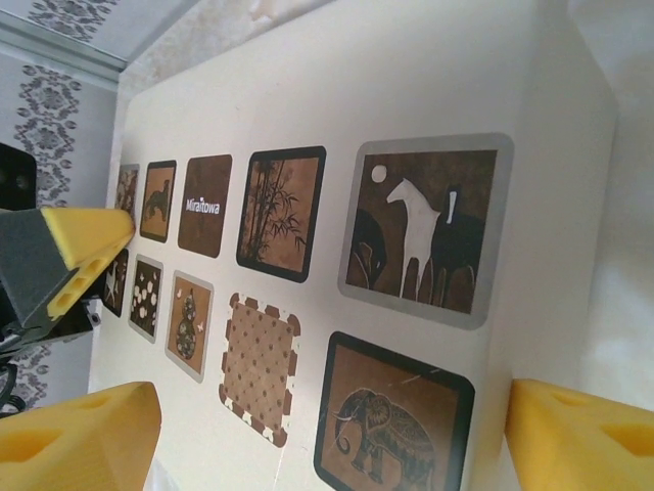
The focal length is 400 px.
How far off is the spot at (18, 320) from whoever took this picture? The depth is 20 cm.
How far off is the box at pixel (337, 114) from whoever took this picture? The depth is 11 cm.
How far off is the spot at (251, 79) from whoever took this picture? The depth is 14 cm.
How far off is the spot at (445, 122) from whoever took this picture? The depth is 9 cm.
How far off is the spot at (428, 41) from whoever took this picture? The depth is 9 cm.
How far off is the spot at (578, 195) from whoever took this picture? The depth is 11 cm.
